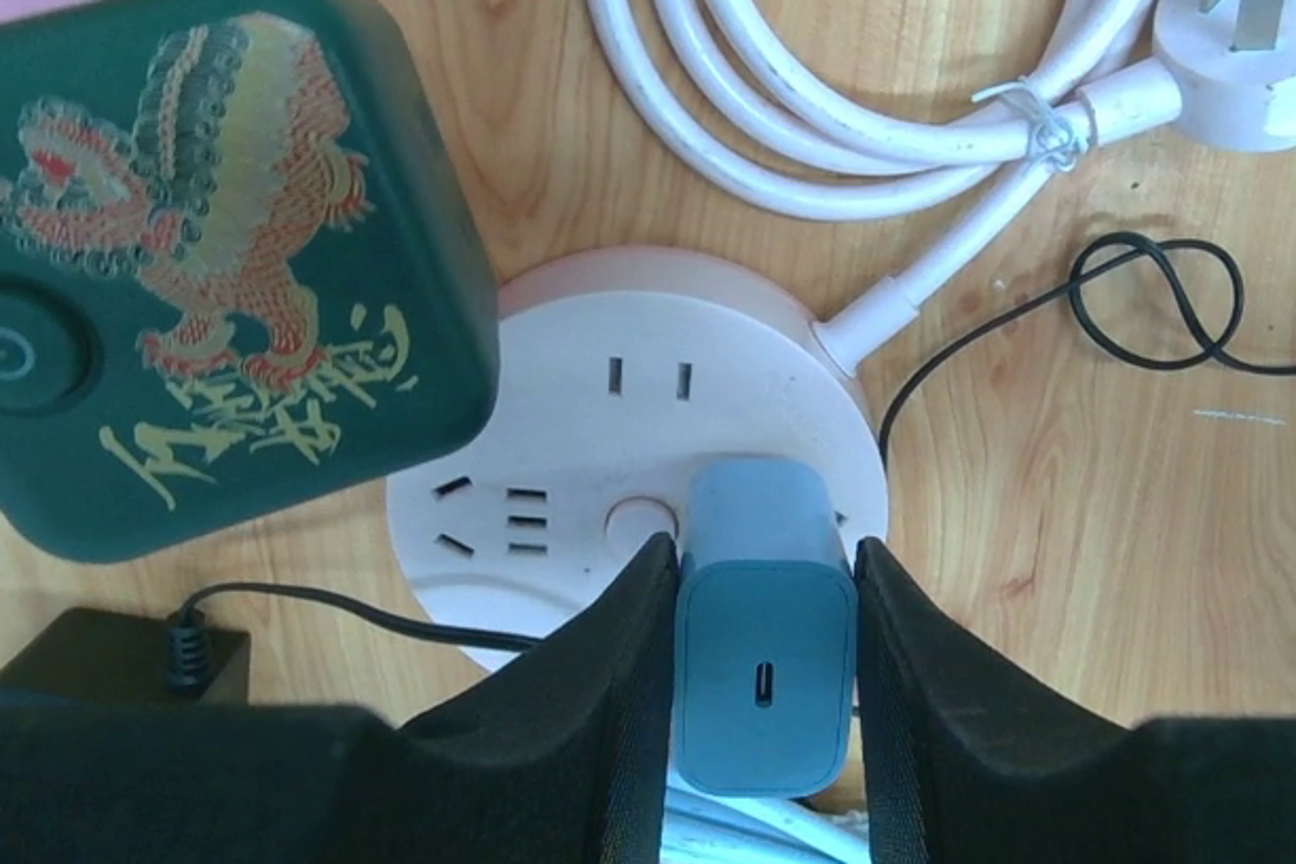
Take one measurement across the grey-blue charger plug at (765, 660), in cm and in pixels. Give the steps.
True size: about 5.5 cm
Edge pixels: (758, 797), (776, 459)
Size in pixels = sqrt((776 - 758)^2 + (797 - 459)^2) = 338 px
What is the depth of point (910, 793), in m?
0.074
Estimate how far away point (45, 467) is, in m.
0.099
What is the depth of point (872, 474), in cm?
17.8
